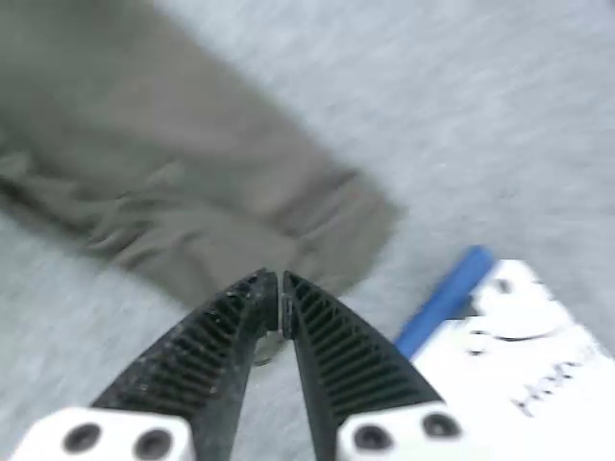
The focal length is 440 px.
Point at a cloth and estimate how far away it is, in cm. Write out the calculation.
Position in the image: (139, 144)
Opposite edges: (102, 254), (230, 69)
Span in the image = √((230 - 102)² + (254 - 69)²) = 225 px
Actual span ≈ 13.6 cm
Depth = focal length · actual span / span in the image = 440 · 13.6 / 225 = 26.6 cm
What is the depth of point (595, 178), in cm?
33.0
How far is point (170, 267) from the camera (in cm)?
26.9
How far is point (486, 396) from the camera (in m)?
0.276
